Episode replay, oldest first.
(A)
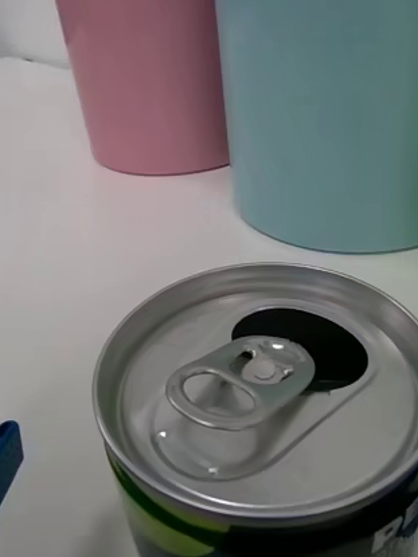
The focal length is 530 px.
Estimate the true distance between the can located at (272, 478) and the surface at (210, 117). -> 12.8 inches
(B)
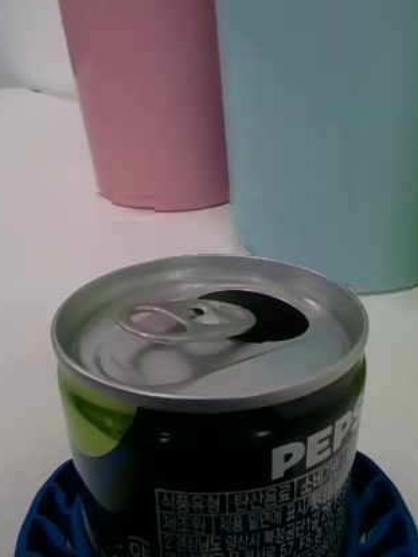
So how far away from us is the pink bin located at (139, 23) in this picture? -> 12.9 inches
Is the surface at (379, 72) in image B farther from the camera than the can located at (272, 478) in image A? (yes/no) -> yes
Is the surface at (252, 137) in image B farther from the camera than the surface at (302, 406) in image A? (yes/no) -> yes
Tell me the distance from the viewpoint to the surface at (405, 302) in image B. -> 11.4 inches
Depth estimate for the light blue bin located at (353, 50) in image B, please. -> 8.9 inches
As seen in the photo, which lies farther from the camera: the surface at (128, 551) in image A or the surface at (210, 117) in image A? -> the surface at (210, 117) in image A
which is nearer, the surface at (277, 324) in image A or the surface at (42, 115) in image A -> the surface at (277, 324) in image A
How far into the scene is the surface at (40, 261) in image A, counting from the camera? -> 12.1 inches
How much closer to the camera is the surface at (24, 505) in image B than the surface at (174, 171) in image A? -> 7.2 inches
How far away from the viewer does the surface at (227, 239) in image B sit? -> 14.3 inches
